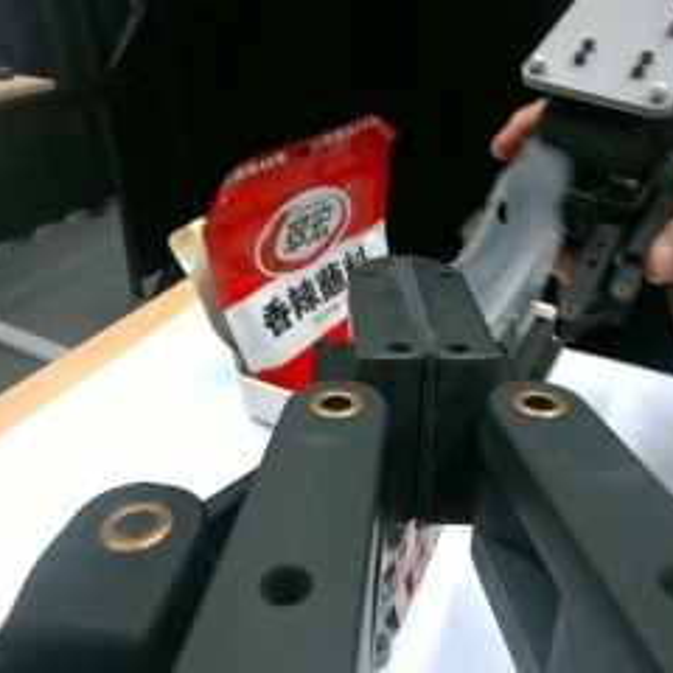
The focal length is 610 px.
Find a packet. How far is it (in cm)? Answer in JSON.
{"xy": [298, 214], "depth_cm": 42.3}
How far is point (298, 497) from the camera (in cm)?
6.1
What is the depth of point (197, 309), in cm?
65.5
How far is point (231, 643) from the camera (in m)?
0.045
